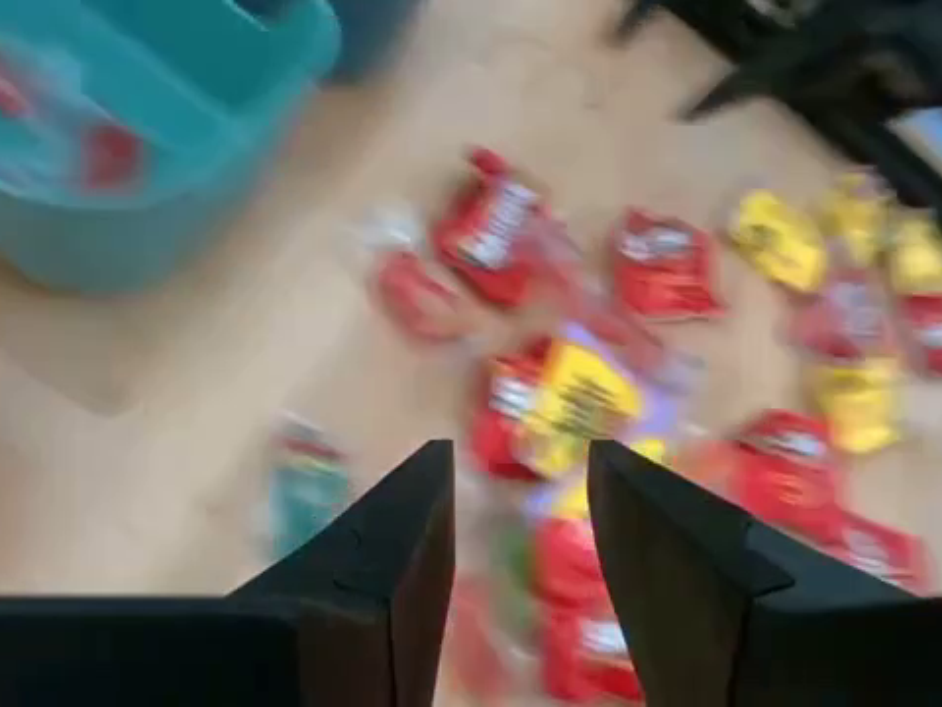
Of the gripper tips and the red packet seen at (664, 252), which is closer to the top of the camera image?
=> The red packet seen at (664, 252).
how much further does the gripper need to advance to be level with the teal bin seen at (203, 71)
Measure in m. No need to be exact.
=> Approx. 0.21 m.
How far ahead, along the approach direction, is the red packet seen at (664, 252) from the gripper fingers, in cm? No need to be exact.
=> Approx. 28 cm.
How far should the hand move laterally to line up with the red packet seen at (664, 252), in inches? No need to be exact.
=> Right 4 in.
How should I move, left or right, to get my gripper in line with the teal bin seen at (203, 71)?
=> Left.
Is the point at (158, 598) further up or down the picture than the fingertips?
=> Down.
